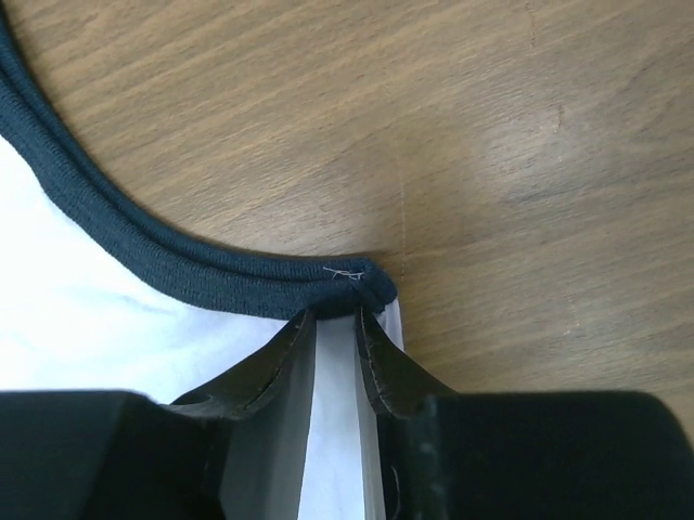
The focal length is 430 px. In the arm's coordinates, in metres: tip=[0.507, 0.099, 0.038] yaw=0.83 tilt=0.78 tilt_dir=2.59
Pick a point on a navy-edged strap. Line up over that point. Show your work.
Navy-edged strap: at (206, 275)
Spot straight below the gripper: (336, 315)
Error right in the picture ≈ -0.048 m
Error up in the picture ≈ 0.014 m
Picture right, in the arm's axes = (cos(yaw), sin(yaw)) = (cos(0.83), sin(0.83)) = (0.675, 0.738)
Picture up, in the arm's axes = (-sin(yaw), cos(yaw)) = (-0.738, 0.675)
Move = error right × picture right + error up × picture up = -0.048 × (0.675, 0.738) + 0.014 × (-0.738, 0.675) = (-0.043, -0.026) m
Target = tip + move = (0.507, 0.099) + (-0.043, -0.026) = (0.464, 0.073) m
Length of the move = √((-0.043)² + (-0.026)²) = 0.050 m
Lined up to begin with (within 0.02 m)? 0.050 ≥ 0.02, so no
